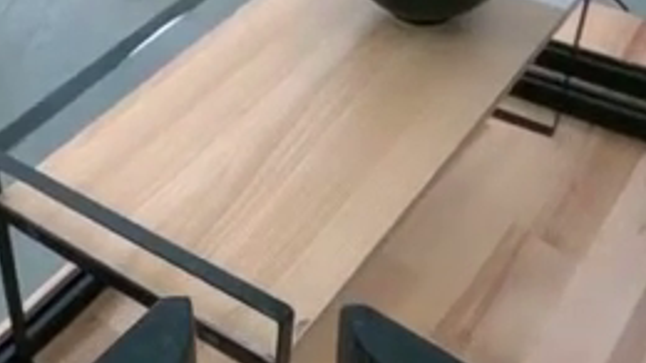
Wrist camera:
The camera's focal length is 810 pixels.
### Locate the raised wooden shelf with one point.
(267, 115)

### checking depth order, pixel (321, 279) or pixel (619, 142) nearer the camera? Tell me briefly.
Pixel (321, 279).

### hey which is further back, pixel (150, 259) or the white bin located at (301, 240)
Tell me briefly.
I can't spot any white bin.

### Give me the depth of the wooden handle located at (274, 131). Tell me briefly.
There isn't a wooden handle in this view.

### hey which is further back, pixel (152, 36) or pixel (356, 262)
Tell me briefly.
pixel (152, 36)

